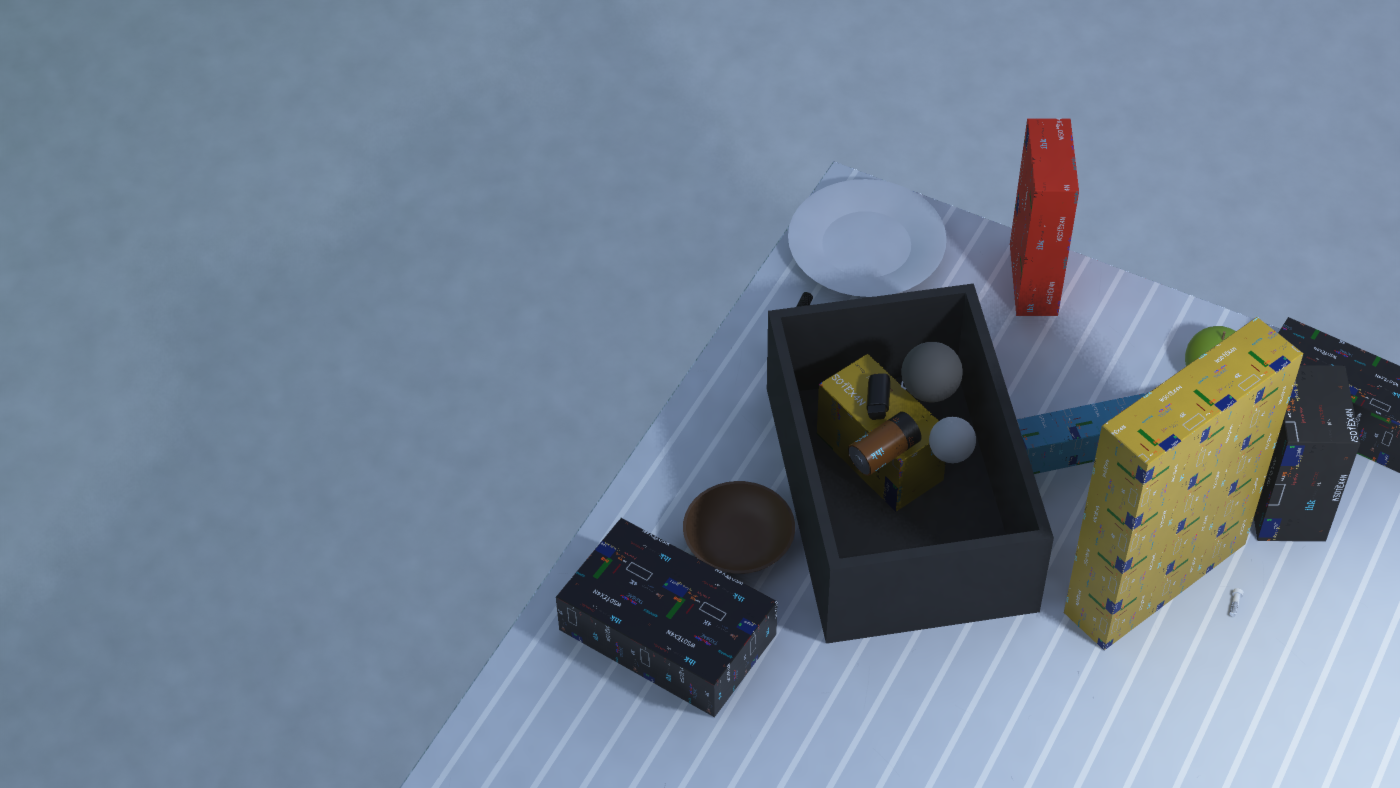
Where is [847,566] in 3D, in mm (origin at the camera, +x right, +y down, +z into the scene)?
(128, 150, 2027)

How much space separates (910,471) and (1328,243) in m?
1.322

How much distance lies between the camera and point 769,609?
6.808 feet

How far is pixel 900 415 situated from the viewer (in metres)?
2.136

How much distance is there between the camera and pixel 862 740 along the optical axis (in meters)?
2.056

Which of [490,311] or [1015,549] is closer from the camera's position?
[1015,549]

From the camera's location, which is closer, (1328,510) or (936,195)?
(1328,510)

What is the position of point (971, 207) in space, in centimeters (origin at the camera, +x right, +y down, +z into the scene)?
(38.6, -26.5, 331.2)

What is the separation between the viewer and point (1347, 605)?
7.014 feet

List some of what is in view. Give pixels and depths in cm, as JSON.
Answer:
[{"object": "plug", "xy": [878, 396], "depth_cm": 216.8}, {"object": "battery", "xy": [884, 443], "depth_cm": 211.8}]

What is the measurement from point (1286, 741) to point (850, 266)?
26.16 inches

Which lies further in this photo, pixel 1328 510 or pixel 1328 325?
pixel 1328 325

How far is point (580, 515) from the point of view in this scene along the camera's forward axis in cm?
298.8

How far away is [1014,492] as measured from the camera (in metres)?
2.127

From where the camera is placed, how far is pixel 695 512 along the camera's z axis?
7.184 feet

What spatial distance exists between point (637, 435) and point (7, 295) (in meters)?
0.914

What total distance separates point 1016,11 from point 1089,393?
4.596 feet

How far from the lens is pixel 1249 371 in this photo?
1.946 m
